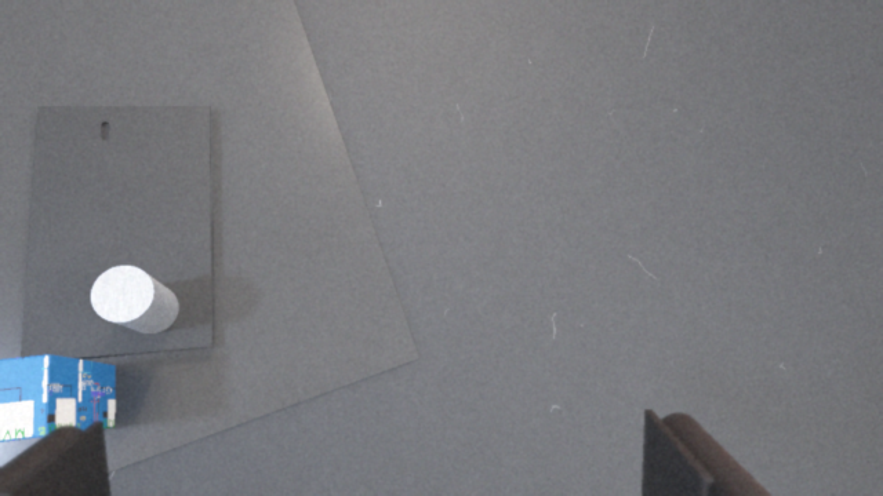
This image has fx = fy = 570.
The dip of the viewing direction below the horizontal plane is 72°.
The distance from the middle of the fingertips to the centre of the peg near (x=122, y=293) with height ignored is 138 mm.
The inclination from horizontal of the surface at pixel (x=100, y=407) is 90°.
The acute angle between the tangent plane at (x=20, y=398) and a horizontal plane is 0°.
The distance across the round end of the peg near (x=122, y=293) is 31 mm.
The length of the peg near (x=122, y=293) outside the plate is 56 mm.
